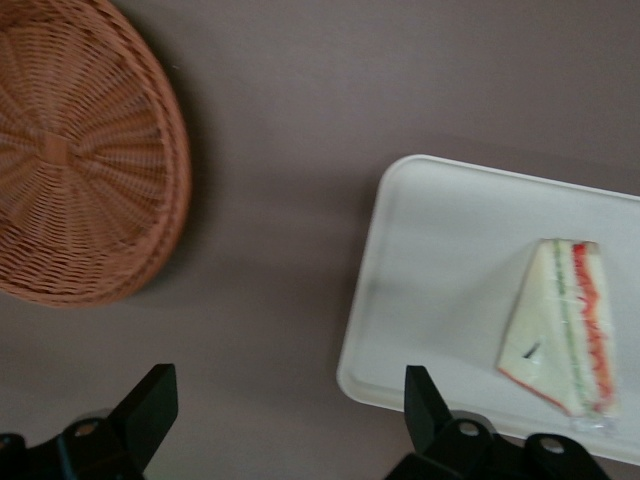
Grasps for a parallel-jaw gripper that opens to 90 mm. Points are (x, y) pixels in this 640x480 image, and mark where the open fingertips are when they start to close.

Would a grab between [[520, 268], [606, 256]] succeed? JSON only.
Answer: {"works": false, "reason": "slips"}

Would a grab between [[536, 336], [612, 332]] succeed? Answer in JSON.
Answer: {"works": true}

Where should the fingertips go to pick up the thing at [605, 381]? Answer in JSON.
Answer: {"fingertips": [[530, 358], [622, 358]]}

